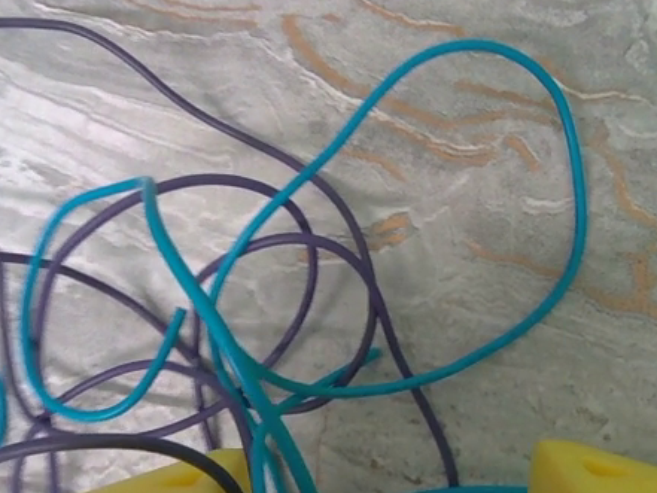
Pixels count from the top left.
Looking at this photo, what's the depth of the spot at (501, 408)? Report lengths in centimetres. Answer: 10.2cm
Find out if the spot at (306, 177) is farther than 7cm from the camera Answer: yes
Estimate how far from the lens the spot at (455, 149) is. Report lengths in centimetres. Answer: 10.9cm
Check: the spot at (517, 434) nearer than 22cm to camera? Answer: yes
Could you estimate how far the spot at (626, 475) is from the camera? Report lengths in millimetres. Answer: 74mm
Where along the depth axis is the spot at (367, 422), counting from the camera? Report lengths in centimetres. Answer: 10.9cm
